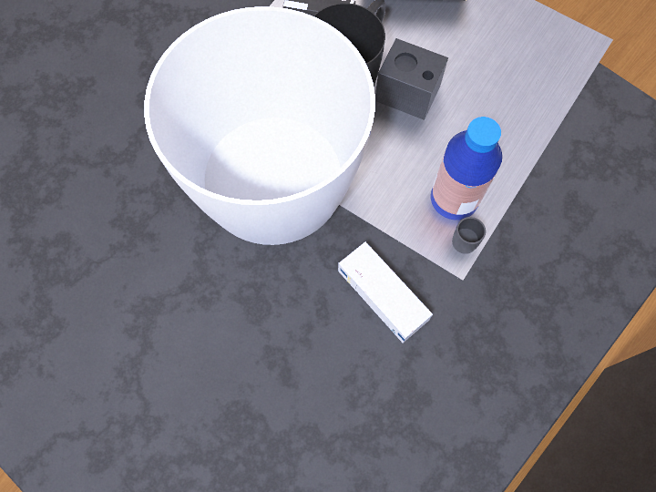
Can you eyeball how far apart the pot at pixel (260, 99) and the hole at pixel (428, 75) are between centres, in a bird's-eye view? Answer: 0.20 m
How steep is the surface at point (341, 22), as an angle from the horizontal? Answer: 87°
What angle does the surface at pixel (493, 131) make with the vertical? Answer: 90°
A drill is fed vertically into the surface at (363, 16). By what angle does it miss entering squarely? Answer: 89°
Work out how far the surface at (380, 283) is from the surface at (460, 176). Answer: 0.13 m
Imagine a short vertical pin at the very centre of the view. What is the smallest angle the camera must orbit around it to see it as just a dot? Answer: 20°
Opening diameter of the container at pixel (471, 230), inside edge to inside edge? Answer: 0.03 m
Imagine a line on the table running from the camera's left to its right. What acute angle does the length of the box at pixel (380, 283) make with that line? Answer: 50°
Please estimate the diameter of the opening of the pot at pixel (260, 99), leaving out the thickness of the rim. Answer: 0.20 m
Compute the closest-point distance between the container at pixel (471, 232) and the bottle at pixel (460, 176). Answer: 0.01 m
